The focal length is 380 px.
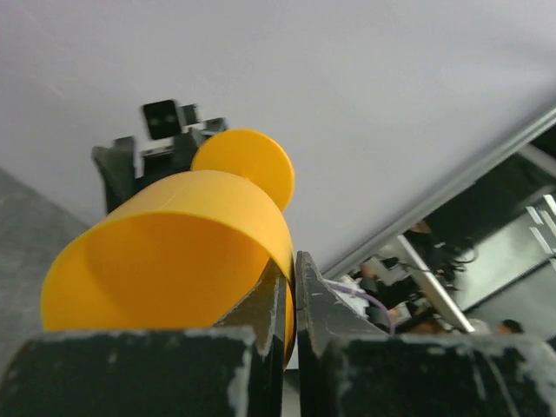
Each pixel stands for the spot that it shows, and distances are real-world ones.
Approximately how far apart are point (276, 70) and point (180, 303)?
0.570 m

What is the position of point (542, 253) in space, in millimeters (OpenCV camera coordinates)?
(2647, 447, 3576)

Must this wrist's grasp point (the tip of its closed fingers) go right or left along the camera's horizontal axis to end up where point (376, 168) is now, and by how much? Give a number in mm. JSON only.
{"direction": "right", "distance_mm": 196}

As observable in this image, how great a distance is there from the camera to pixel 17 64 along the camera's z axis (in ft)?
2.104

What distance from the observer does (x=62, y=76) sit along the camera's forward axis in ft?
2.144

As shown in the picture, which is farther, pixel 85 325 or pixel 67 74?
pixel 67 74

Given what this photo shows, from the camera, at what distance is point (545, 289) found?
3424 mm

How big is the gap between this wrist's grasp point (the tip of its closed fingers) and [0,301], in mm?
563

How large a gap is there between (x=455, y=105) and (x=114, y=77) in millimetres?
622

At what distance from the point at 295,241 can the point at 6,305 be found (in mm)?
517

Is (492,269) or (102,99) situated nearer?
(102,99)

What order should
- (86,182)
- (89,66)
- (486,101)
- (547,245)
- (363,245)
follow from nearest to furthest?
(89,66) < (486,101) < (86,182) < (363,245) < (547,245)

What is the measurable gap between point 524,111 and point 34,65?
0.893 metres

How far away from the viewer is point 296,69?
657mm

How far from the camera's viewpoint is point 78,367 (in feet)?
0.105

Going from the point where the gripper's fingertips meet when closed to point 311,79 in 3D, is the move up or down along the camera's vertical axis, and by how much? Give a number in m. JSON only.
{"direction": "up", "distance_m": 0.249}

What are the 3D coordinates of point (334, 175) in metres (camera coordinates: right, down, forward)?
(0.117, -0.068, 0.761)

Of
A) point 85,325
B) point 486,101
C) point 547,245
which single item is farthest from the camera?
point 547,245

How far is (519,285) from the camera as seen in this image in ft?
11.779

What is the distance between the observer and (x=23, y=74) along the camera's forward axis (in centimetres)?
65.0

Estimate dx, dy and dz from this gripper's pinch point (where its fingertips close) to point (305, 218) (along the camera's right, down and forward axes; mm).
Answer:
(53, 2, 659)

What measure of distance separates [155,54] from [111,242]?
22.79 inches

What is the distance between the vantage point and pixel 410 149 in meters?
0.740

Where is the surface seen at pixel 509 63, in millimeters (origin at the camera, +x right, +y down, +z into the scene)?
(425, -266, 661)

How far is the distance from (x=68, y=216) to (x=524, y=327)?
3943 mm

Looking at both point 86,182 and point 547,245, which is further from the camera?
point 547,245

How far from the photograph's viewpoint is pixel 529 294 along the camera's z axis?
137.26 inches
